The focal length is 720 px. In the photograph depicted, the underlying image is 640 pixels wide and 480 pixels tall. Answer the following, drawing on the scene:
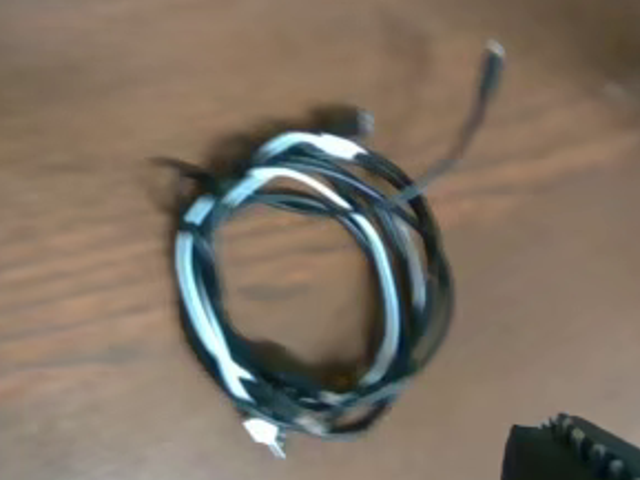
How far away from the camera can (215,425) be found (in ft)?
1.181

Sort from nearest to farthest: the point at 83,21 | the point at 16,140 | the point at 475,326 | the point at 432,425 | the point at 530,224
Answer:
1. the point at 16,140
2. the point at 83,21
3. the point at 432,425
4. the point at 475,326
5. the point at 530,224

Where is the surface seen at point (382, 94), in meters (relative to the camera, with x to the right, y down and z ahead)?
(0.036, -0.090, 0.452)

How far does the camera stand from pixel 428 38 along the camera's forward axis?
0.479 meters

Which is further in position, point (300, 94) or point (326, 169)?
point (300, 94)

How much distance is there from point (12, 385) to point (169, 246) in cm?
10.4

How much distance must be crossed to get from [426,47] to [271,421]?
0.260 metres

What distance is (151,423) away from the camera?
34.5 cm

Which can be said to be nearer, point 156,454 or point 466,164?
point 156,454

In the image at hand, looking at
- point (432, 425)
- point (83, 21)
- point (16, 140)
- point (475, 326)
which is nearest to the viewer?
point (16, 140)

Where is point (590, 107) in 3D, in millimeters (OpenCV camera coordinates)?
(181, -92, 529)

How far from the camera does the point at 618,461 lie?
3.34 inches

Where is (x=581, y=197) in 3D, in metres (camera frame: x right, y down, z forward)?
(0.166, -0.028, 0.506)

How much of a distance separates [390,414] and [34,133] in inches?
9.51

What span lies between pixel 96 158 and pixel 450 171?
219 mm

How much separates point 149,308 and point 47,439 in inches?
3.11

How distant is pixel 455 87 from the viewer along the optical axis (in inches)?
18.87

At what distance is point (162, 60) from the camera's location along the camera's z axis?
1.276ft

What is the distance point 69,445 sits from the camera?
325 millimetres

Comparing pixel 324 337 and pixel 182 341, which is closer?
pixel 182 341

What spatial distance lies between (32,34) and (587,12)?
1.300 feet

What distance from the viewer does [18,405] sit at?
0.318 meters

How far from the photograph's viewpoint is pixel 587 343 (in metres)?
0.480
